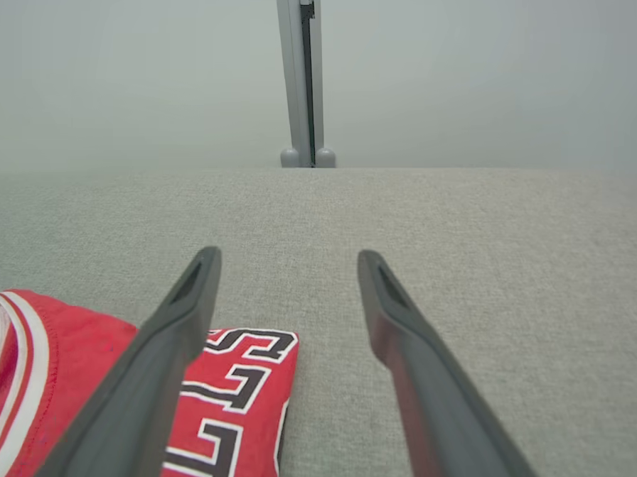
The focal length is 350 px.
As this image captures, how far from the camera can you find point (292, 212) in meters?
0.327

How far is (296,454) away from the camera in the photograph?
6.88 inches

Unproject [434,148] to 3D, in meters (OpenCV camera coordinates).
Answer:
(0.211, -0.166, 0.652)

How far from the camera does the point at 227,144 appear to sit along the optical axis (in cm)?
68.8

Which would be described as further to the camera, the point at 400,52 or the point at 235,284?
the point at 400,52

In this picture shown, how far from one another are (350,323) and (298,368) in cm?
4.5

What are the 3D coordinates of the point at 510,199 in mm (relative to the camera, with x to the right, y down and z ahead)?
(181, -37, 338)

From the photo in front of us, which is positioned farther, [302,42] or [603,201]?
[302,42]

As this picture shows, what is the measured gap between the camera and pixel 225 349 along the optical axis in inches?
7.47

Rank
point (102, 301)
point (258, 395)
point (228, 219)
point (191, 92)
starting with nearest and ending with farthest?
point (258, 395)
point (102, 301)
point (228, 219)
point (191, 92)

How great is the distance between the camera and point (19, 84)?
2.097 feet

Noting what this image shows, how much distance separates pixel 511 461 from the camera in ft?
0.178

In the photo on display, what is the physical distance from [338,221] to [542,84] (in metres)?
0.470

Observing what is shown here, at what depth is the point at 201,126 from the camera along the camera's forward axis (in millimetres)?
666

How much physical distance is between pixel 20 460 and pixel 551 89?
0.742 metres

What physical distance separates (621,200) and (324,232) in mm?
283

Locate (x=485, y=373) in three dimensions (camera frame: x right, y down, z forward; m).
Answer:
(0.096, 0.078, 0.204)

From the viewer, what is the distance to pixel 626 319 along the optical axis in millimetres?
230

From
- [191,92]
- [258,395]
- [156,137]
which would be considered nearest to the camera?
[258,395]

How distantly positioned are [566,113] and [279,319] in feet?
2.009

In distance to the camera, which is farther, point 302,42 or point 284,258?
point 302,42

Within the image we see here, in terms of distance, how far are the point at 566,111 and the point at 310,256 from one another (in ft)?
1.825

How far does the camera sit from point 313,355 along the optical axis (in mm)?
213
